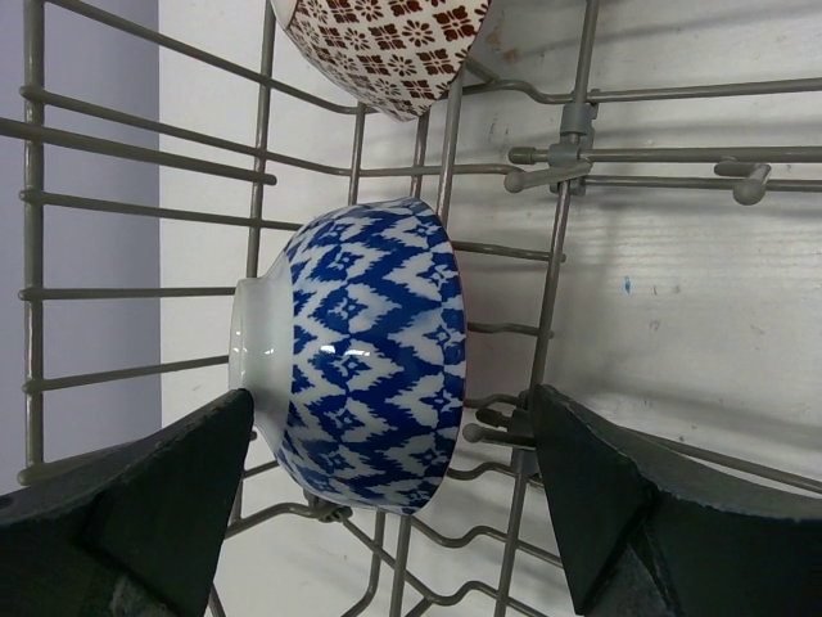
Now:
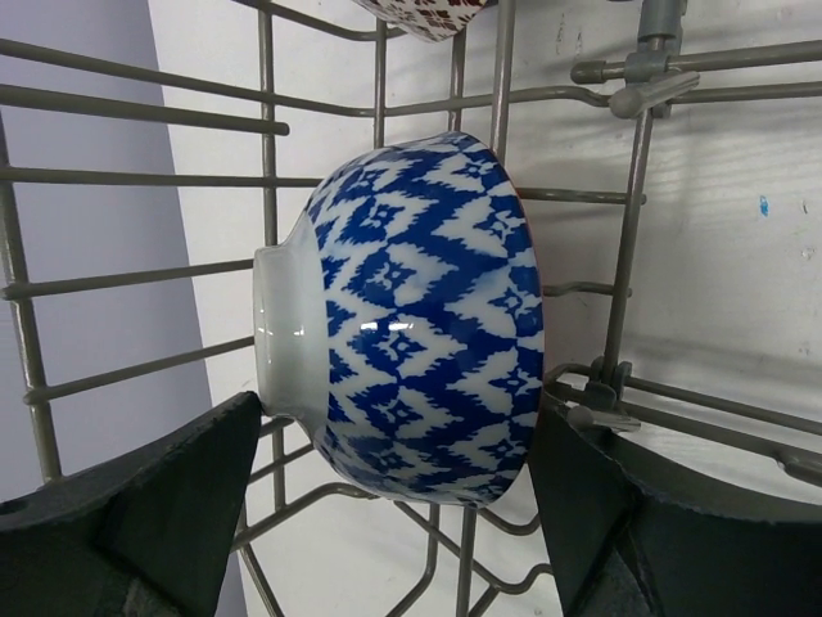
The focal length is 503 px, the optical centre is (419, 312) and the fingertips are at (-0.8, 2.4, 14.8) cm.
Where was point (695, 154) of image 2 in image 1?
[605, 226]
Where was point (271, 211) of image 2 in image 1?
[254, 248]
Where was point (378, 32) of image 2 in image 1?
[358, 109]
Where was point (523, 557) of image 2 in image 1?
[454, 571]
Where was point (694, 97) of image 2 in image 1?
[600, 181]
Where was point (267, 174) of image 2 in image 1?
[254, 216]
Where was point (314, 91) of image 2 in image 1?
[301, 151]
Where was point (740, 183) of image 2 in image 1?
[639, 250]
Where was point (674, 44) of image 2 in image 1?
[586, 140]
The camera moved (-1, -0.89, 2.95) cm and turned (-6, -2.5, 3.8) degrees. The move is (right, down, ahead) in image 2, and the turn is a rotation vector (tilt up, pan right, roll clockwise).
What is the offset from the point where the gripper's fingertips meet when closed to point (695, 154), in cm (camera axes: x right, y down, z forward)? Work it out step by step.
In image 1: (605, 226)
Lens distortion: small
With the camera's turn undone = (605, 226) rotated by (6, 2.5, -3.8) degrees = (627, 155)
Shift in x = 627 - 695 = -68 px
Pixels from centre = 627 - 419 = 208 px
Depth = (focal length * move right - pixels from centre * move ahead) / shift = (503 * (-1) - 208 * 2.95) / (-68) = (-503 - 613.6) / (-68) = -1116.6 / (-68) = 16.4 cm
Right of the camera = (x - centre x) * depth / focal length = (695 - 419) * 16.4 / 503 = 9.0 cm
Down from the camera = (y - centre y) * depth / focal length = (154 - 312) * 16.4 / 503 = -5.2 cm
Offset = (right, down, depth) - fingertips = (9.0, -5.2, 16.4) - (-0.8, 2.4, 14.8) = (9.8, -7.6, 1.6) cm
Between the fingers? no
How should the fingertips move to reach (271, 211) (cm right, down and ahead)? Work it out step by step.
In image 1: (254, 248)
Lens distortion: small
With the camera's turn undone = (254, 248) rotated by (6, 2.5, -3.8) degrees = (270, 205)
Shift in y = 205 - 211 = -6 px, too small to triangulate
Depth by eye ≈ 18.3 cm
Right of the camera = (x - centre x) * depth / focal length = (271 - 419) * 18.3 / 503 = -5.4 cm
Down from the camera = (y - centre y) * depth / focal length = (211 - 312) * 18.3 / 503 = -3.7 cm
Offset = (right, down, depth) - fingertips = (-5.4, -3.7, 18.3) - (-0.8, 2.4, 14.8) = (-4.6, -6.1, 3.5) cm
Between the fingers? no
